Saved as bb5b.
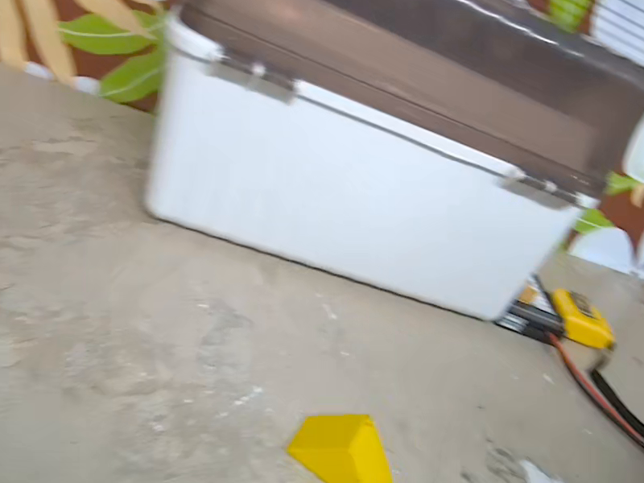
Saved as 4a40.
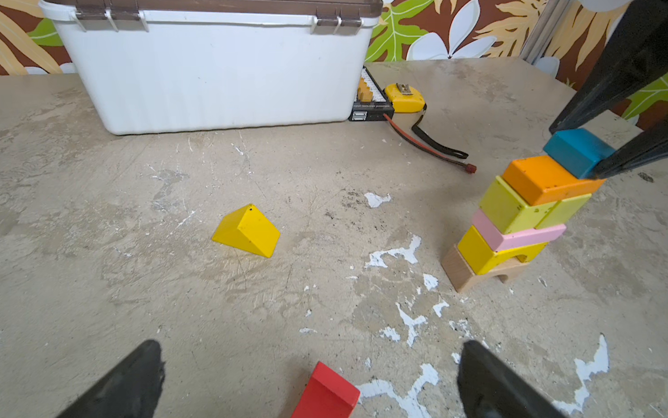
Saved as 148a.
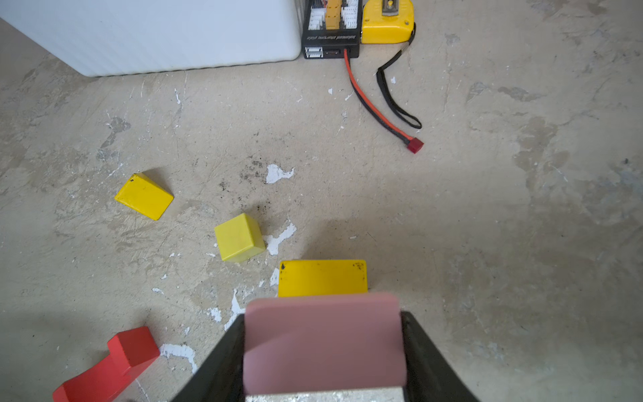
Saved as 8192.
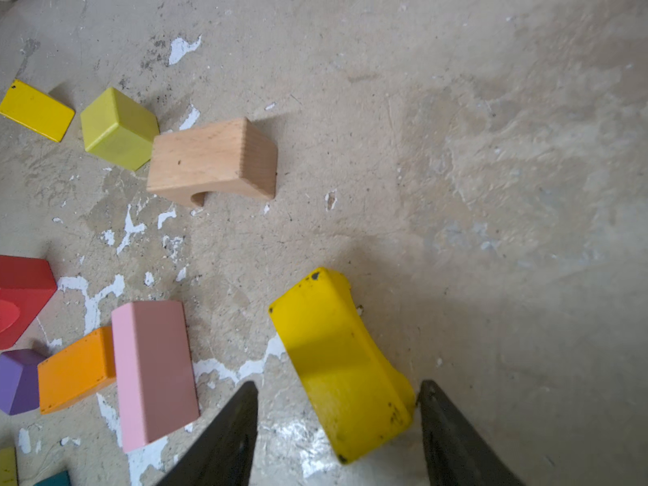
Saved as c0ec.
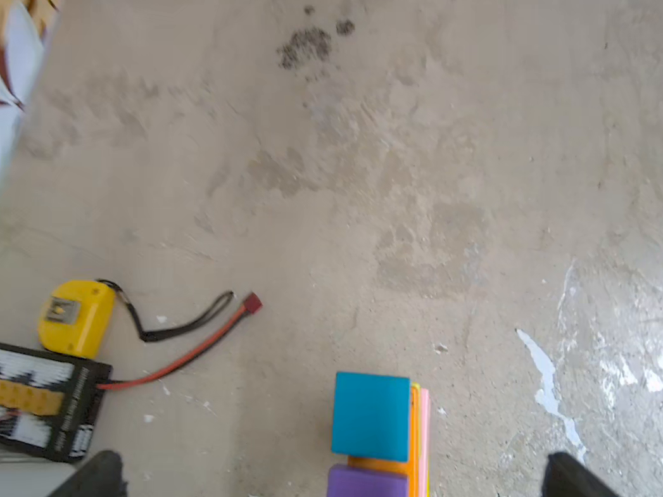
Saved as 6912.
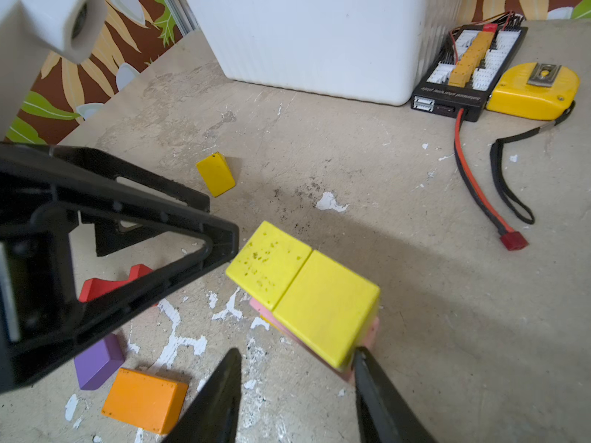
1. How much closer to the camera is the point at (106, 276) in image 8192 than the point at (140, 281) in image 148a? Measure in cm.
3.1 centimeters
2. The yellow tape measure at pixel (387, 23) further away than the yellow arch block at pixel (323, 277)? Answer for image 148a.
yes
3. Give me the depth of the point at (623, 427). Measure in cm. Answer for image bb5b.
approximately 43.2 centimeters
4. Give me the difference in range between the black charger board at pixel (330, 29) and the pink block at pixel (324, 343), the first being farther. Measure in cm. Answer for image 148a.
approximately 17.8 centimeters
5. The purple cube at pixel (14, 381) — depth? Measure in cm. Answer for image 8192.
approximately 18.5 centimeters
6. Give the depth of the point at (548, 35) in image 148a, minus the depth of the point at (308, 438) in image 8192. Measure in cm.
12.4 centimeters
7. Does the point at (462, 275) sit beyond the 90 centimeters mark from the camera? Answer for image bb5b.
no
